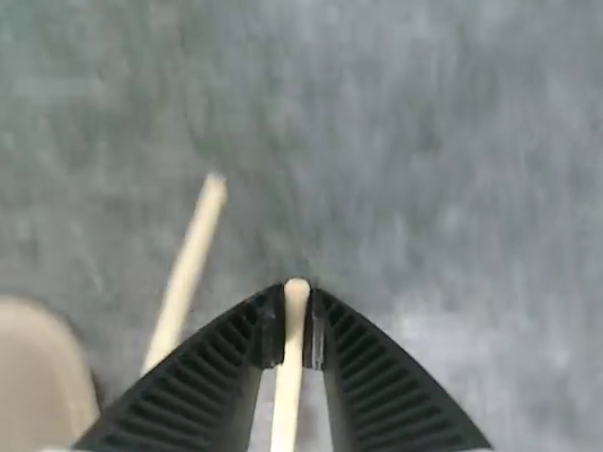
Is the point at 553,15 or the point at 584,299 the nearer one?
point at 553,15

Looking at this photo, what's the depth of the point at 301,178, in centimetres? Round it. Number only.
11

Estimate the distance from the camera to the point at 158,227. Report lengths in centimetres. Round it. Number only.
12

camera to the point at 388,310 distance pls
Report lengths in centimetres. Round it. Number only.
12

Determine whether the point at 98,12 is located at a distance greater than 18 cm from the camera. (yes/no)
no

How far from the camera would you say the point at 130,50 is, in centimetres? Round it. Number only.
11

